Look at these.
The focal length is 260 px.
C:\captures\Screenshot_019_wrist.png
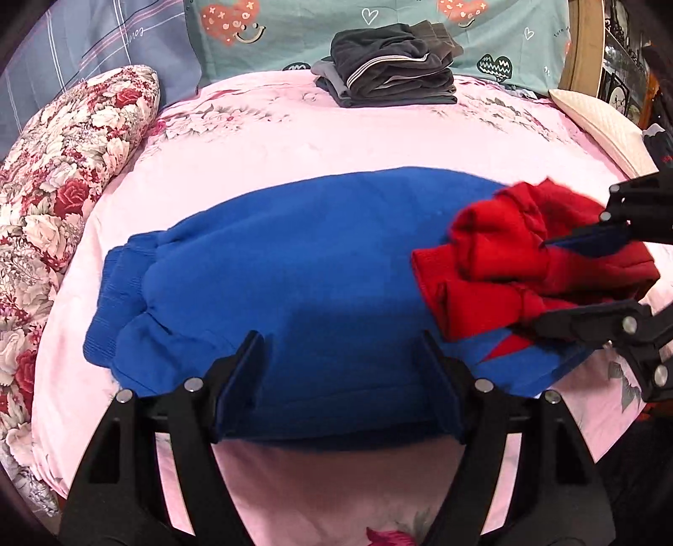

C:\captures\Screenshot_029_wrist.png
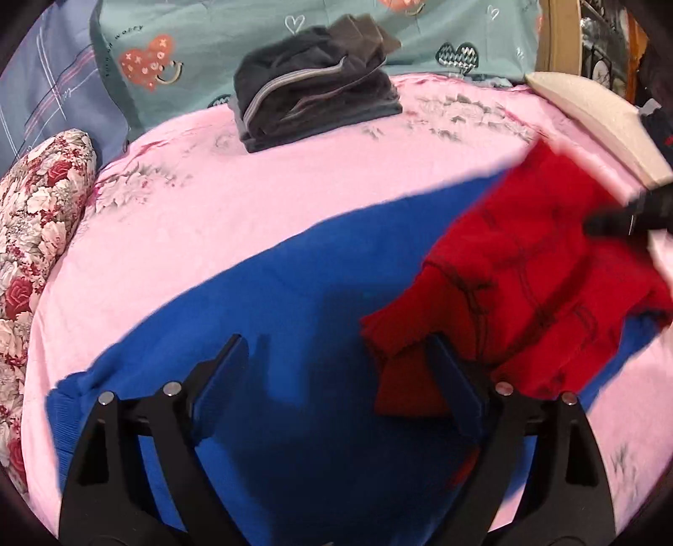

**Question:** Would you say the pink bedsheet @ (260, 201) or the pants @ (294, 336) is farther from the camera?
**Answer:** The pink bedsheet lies farther out.

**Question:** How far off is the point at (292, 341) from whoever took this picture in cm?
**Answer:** Looks like 12.5 centimeters.

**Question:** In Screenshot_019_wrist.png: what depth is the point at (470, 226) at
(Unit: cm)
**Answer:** Maybe 13.9 centimeters.

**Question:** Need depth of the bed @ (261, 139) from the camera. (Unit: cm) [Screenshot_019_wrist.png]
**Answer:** 31.7 centimeters.

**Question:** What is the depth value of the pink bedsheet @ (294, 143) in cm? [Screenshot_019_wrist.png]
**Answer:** Looks like 30.1 centimeters.

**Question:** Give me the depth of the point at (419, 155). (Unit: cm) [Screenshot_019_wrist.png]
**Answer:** Approximately 27.1 centimeters.

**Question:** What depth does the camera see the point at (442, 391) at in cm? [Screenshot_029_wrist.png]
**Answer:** 8.8 centimeters or so.

